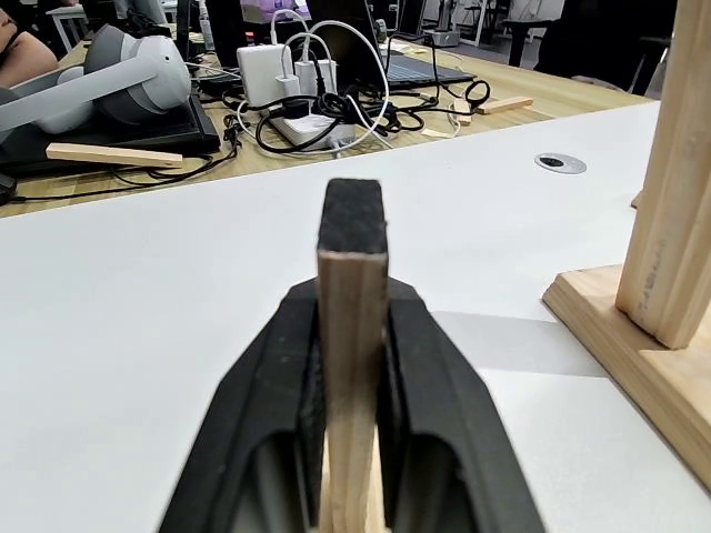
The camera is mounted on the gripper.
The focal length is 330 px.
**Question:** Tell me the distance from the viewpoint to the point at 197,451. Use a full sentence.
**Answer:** From the viewpoint of this photo, the point at 197,451 is 53 millimeters away.

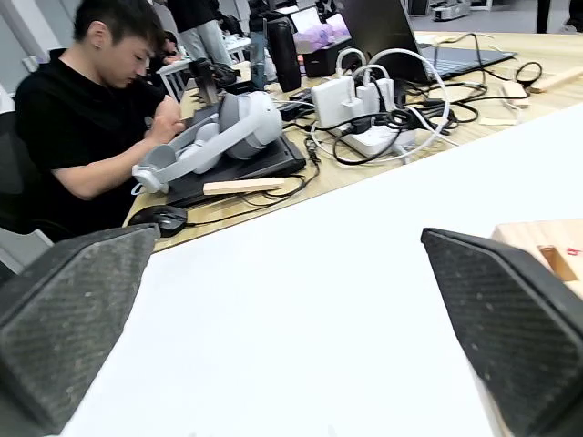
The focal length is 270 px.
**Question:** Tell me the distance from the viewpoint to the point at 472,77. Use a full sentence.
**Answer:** From the viewpoint of this photo, the point at 472,77 is 648 millimeters away.

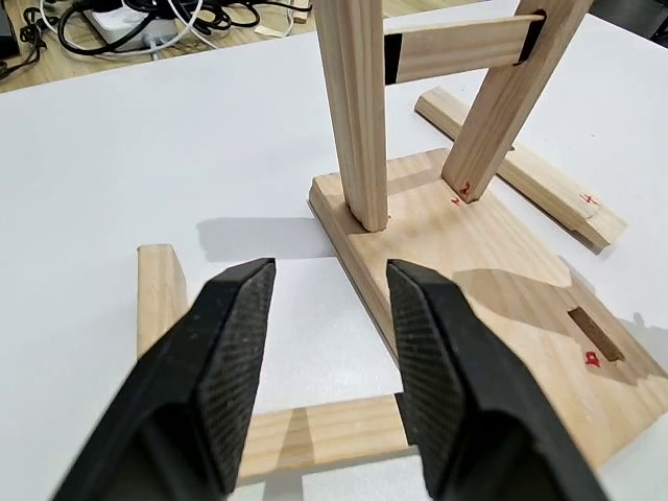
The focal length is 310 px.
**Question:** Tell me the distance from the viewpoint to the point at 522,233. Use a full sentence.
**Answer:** From the viewpoint of this photo, the point at 522,233 is 245 millimeters away.

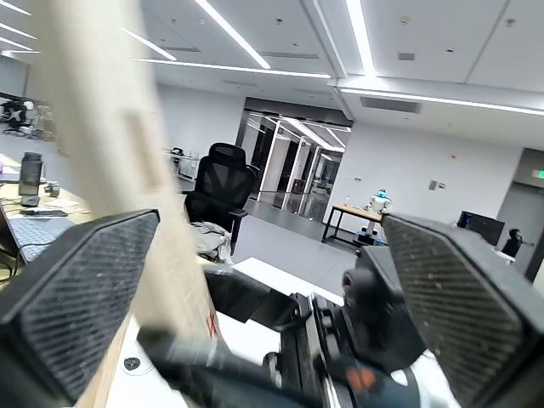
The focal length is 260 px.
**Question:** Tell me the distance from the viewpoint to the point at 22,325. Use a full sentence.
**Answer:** From the viewpoint of this photo, the point at 22,325 is 40 millimeters away.

